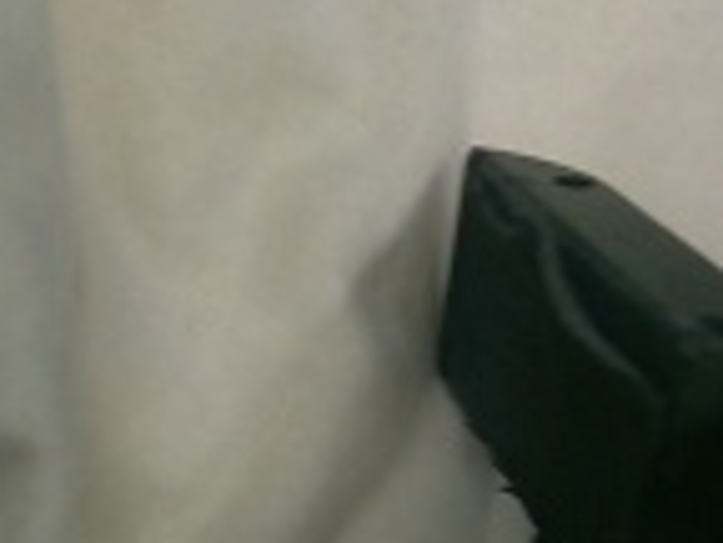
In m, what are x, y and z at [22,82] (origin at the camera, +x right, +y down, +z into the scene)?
(-0.029, -0.016, 0.091)

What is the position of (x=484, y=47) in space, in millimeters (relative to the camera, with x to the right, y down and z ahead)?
(11, -21, 107)

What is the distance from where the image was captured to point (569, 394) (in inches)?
3.27

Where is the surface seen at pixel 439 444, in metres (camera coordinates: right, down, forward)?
(0.006, 0.015, 0.098)

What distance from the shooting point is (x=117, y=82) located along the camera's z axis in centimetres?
9.5

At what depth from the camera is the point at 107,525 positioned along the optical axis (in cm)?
8.5

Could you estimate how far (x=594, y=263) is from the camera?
0.275 feet

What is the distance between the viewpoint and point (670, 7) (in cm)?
11.4

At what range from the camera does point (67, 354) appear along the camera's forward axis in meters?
0.085

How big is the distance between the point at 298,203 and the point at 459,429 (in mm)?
24

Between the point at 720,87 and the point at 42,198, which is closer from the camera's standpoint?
the point at 42,198

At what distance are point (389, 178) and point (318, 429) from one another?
0.078 ft

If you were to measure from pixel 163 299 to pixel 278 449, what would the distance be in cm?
1.6

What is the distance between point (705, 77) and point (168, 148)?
0.052 m

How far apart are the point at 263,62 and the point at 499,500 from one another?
4.3 cm

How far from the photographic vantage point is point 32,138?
0.293ft

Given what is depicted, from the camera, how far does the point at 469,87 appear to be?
106mm

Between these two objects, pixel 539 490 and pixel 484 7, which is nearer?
pixel 539 490

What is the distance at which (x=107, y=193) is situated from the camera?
0.302 ft

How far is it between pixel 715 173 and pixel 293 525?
0.052m

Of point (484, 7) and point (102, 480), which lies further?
point (484, 7)
